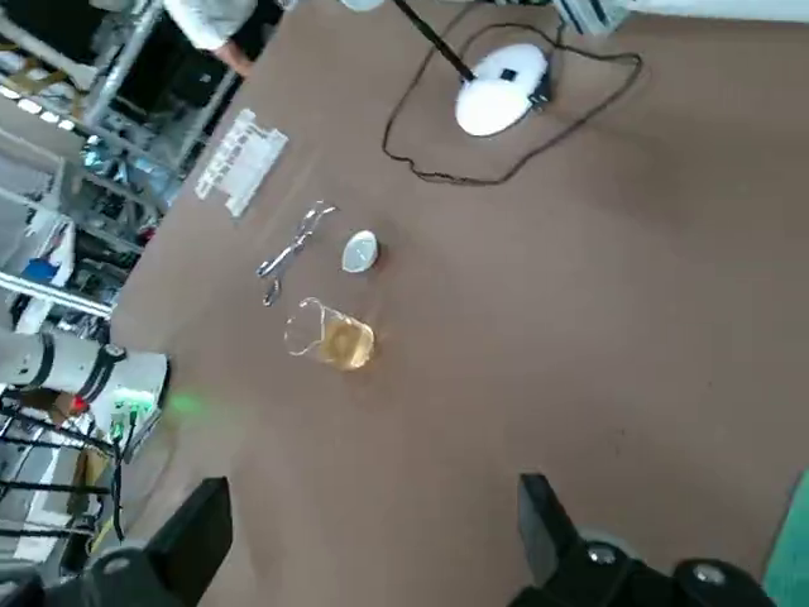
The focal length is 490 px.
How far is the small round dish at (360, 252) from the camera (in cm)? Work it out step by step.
Real size ≈ 6.4 cm
Opposite edges: (357, 272), (363, 231)
Size in pixels = sqrt((363 - 357)^2 + (272 - 231)^2) = 41 px
Depth = focal length * real size / size in pixels = 490 * 6.4 / 41 = 76.5 cm
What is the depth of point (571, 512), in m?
0.424
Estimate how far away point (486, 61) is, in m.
0.671
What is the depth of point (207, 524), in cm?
15.6
